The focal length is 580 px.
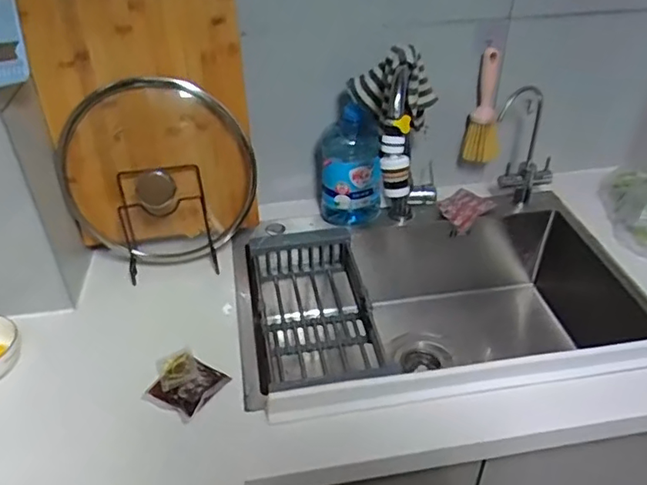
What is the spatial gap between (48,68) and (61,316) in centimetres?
38.1

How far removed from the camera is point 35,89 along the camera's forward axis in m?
0.828

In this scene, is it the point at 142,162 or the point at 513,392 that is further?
the point at 142,162

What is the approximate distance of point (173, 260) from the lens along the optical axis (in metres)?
0.987

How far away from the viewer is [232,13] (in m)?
0.826

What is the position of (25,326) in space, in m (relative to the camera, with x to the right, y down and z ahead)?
(-0.455, 0.127, 0.880)

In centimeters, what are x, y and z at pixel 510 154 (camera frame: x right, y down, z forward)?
(35.6, -16.8, 110.2)

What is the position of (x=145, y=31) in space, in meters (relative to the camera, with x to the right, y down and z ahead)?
(-0.252, -0.300, 0.821)

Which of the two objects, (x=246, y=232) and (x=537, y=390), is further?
(x=246, y=232)

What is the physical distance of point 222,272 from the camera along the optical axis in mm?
1003

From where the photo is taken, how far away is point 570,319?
48.02 inches

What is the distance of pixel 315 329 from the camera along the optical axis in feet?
3.301

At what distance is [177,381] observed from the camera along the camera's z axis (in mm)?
793

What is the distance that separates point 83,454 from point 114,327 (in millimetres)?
198

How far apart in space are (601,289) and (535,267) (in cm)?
14.0

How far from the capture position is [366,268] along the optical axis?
1.187 m

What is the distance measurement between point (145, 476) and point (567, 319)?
0.891 metres

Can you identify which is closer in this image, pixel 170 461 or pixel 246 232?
pixel 170 461

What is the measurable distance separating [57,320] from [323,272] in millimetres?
476

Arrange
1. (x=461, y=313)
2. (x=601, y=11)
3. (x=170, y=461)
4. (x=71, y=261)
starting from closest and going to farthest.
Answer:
(x=170, y=461)
(x=71, y=261)
(x=601, y=11)
(x=461, y=313)

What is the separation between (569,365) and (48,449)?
2.361 ft

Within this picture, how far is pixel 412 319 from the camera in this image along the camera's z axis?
117.8cm

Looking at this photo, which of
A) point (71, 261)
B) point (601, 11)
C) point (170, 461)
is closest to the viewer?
point (170, 461)
